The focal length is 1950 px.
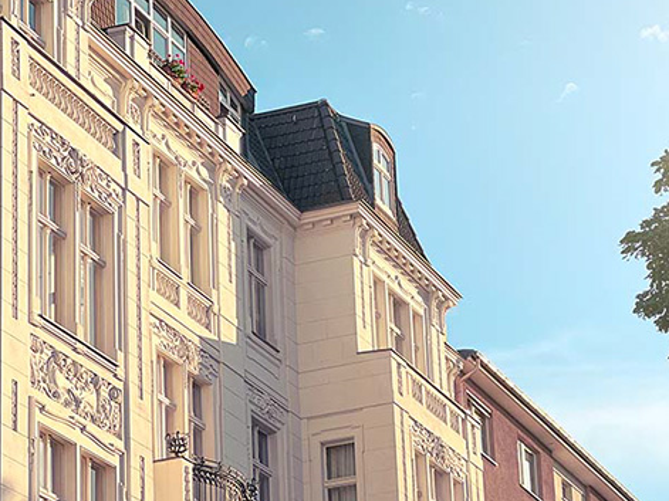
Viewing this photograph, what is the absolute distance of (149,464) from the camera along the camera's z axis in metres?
25.8

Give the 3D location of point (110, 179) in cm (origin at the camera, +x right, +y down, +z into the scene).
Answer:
(-301, -95, 2638)

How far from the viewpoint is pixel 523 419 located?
44199 mm

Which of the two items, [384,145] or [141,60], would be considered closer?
[141,60]

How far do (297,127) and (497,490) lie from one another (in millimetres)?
10304

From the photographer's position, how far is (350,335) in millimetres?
33246

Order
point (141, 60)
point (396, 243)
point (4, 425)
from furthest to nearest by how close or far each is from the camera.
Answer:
point (396, 243) → point (141, 60) → point (4, 425)

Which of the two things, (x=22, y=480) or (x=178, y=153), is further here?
(x=178, y=153)

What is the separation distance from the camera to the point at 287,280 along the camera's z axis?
3362 cm

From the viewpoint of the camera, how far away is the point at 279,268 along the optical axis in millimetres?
33413

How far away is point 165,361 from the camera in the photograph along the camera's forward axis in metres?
28.8

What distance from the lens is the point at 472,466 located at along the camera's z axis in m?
36.7

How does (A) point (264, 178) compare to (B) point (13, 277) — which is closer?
(B) point (13, 277)

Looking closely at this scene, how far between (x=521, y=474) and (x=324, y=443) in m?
12.3

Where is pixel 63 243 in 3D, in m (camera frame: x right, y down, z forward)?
(-3.47, -0.09, 25.13)

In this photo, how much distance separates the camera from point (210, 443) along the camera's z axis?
29287mm

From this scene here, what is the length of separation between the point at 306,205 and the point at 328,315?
7.23 ft

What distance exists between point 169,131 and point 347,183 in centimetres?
512

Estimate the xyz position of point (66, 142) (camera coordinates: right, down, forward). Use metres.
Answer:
(-3.47, -1.40, 25.47)

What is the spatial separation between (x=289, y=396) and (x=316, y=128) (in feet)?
19.1

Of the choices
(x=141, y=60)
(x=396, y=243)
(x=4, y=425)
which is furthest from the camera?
(x=396, y=243)

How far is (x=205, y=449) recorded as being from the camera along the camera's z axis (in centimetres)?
2918

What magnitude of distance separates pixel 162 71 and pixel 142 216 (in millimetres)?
4255
